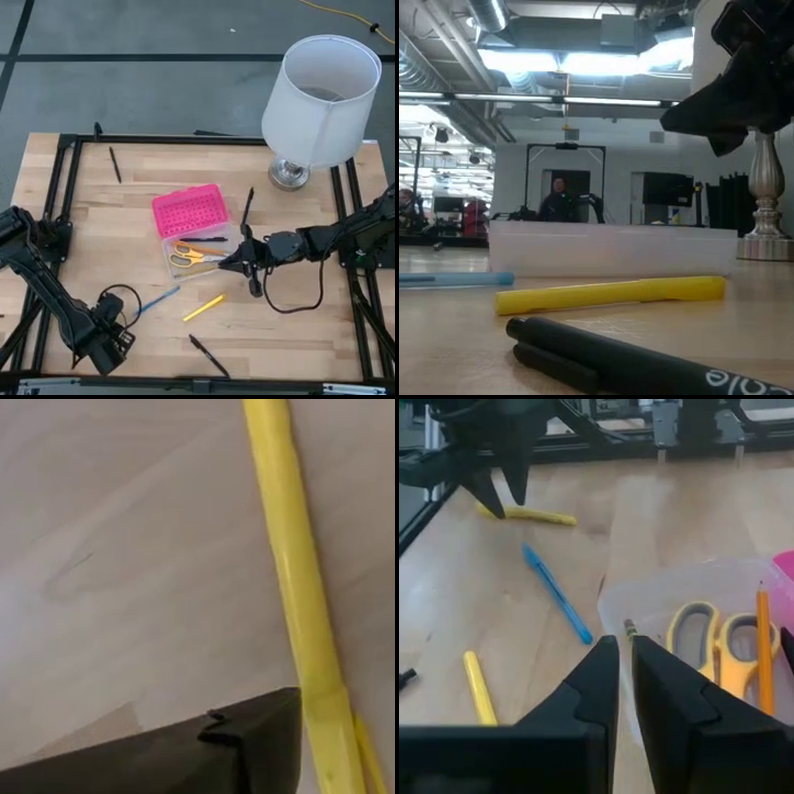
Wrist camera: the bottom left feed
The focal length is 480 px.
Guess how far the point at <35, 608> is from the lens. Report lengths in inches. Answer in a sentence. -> The picture puts the point at <35, 608> at a depth of 5.3 in.
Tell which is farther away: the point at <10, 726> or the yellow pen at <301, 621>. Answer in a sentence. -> Between the point at <10, 726> and the yellow pen at <301, 621>, the greater distance from the camera belongs to the point at <10, 726>.
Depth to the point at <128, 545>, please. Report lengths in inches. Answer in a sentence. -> Along the camera's viewing axis, the point at <128, 545> is 4.9 in out.
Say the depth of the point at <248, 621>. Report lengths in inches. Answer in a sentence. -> Looking through the camera, the point at <248, 621> is about 4.7 in away.
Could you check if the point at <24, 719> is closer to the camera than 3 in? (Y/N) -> N
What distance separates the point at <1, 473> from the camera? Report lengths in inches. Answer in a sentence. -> The estimated depth of the point at <1, 473> from the camera is 5.1 in.
